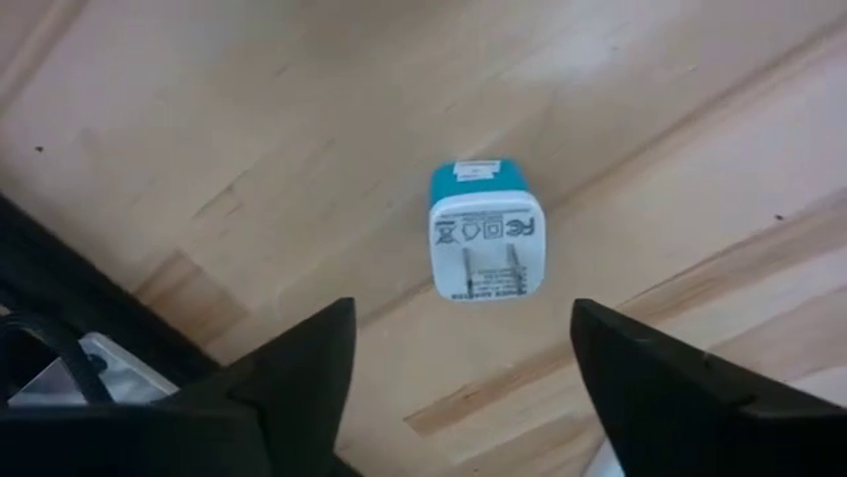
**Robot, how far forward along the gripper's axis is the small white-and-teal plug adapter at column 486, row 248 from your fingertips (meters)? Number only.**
0.058

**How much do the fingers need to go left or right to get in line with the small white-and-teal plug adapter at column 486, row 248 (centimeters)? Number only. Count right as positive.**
1.2

